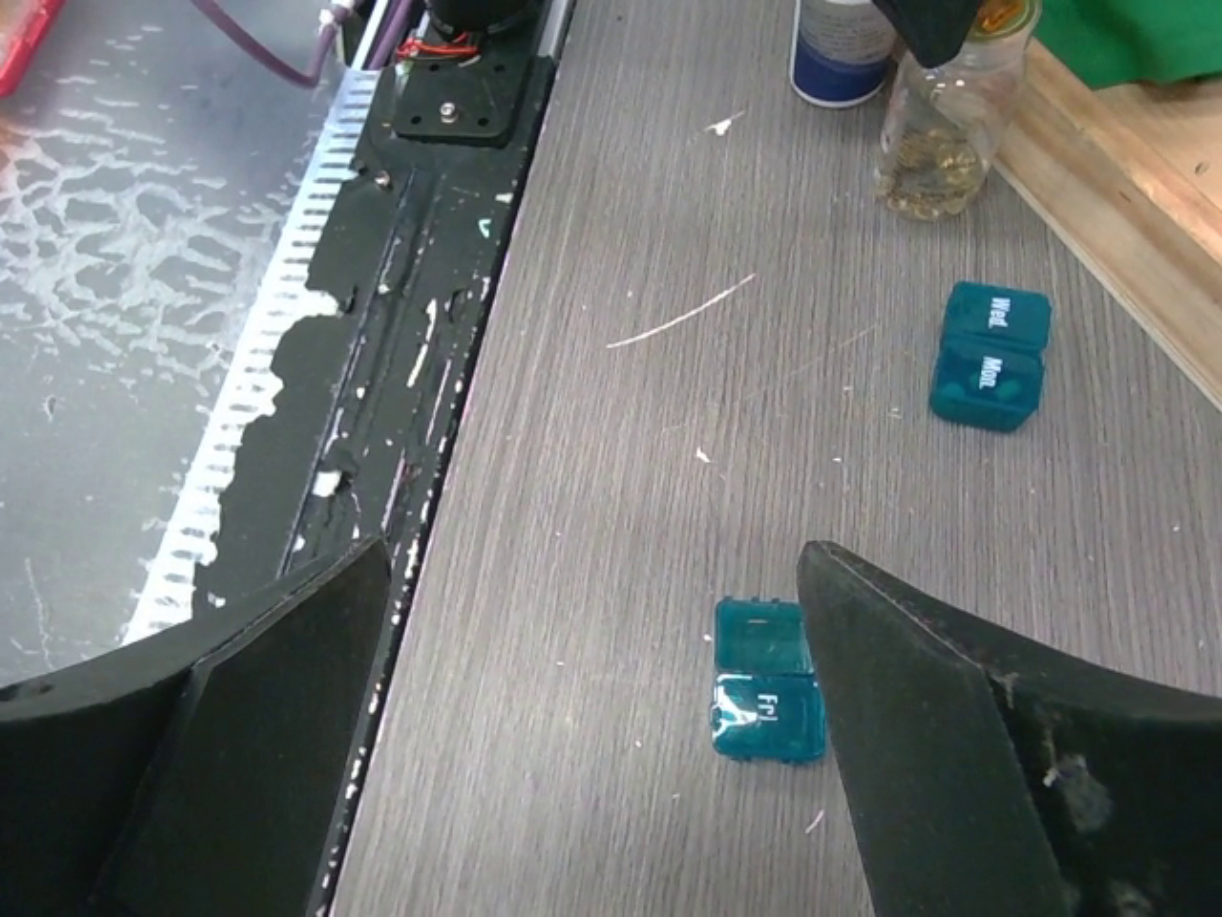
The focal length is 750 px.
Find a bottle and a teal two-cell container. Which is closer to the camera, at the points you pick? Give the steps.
Bottle: pixel (951, 109), depth ≈ 30.5 cm
Teal two-cell container: pixel (766, 715), depth ≈ 26.7 cm
Compare the depths: 26.7 < 30.5
Closer to the camera: teal two-cell container
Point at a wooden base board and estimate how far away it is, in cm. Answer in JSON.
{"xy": [1114, 167], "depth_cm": 29.9}
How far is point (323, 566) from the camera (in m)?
0.125
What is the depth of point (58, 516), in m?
0.364
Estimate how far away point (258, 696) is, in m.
0.096
